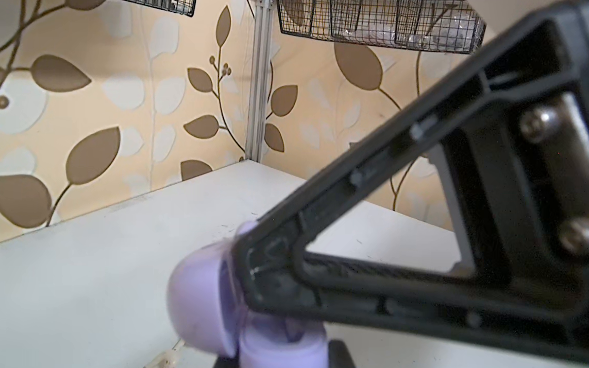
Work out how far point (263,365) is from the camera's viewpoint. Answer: 7.2 cm
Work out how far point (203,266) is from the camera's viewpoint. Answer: 8.1 cm
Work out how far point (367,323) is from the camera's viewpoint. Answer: 7.2 cm
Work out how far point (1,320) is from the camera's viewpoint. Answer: 36.3 cm
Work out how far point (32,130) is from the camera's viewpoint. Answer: 49.8 cm
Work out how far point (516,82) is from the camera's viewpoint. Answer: 6.9 cm
